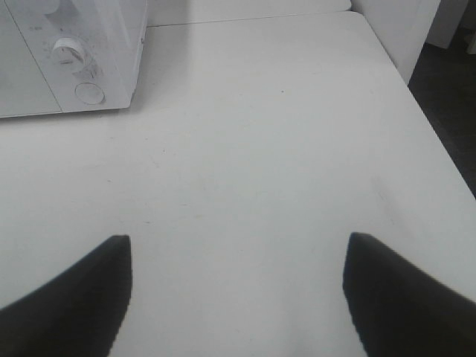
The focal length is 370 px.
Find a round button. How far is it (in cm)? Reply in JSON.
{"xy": [90, 93], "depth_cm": 49.3}
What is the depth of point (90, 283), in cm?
8.8
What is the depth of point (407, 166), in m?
0.453
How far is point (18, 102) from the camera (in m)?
0.498
